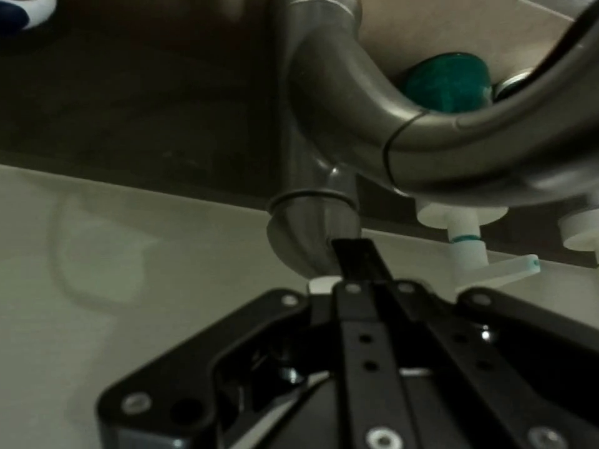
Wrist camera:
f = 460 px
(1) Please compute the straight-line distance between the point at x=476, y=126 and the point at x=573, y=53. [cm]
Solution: 2.9cm
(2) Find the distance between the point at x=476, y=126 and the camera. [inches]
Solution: 4.9in
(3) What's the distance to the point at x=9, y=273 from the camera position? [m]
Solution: 0.268m
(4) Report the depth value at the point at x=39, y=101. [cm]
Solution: 28.7cm
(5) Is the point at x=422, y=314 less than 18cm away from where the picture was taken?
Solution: yes
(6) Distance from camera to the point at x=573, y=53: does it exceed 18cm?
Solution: no
